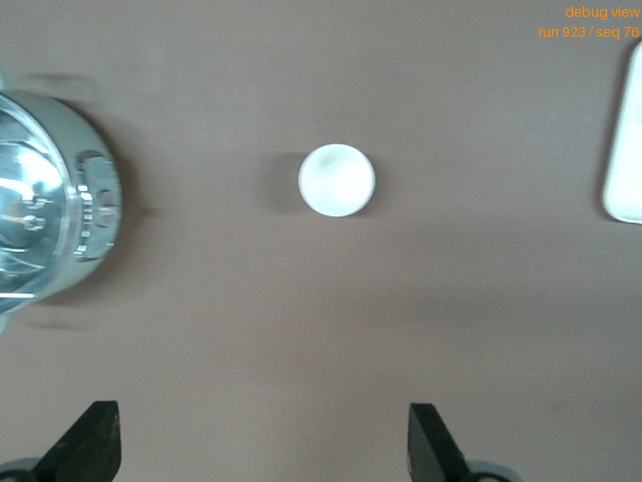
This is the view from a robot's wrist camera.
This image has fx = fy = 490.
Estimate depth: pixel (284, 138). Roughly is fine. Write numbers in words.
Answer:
Sixty centimetres.
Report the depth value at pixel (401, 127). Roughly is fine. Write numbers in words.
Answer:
Sixty centimetres.
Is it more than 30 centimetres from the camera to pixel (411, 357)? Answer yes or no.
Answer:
Yes.
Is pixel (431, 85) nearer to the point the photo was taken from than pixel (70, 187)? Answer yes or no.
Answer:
No.
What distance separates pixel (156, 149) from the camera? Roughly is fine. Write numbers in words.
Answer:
Sixty centimetres.
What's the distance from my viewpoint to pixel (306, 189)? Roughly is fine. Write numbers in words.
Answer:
Fifty-three centimetres.
